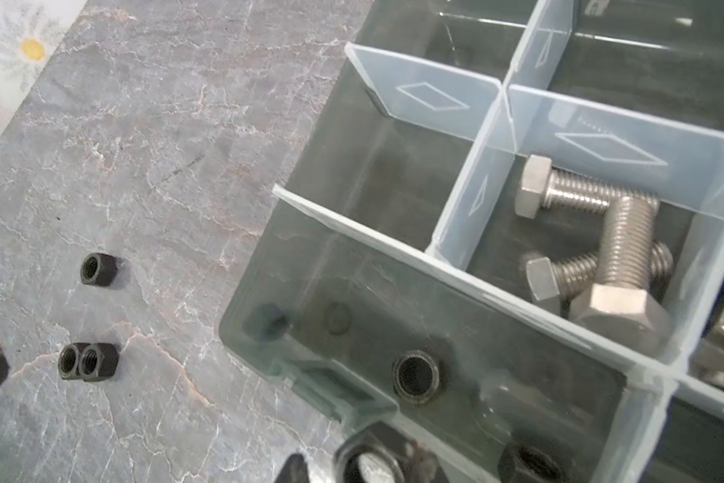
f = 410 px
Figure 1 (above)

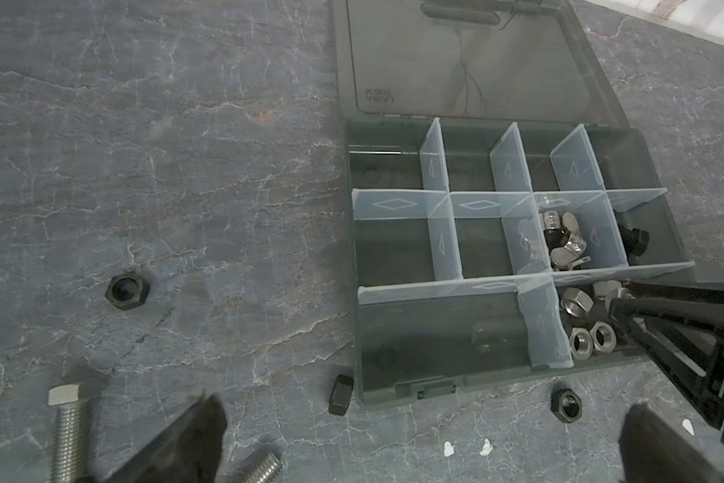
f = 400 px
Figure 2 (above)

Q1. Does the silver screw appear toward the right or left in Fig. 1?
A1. Right

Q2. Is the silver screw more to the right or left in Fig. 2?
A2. Left

